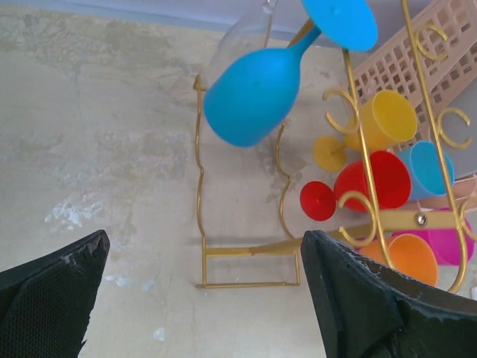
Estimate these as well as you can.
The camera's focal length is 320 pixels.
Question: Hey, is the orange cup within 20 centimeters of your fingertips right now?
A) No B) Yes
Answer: A) No

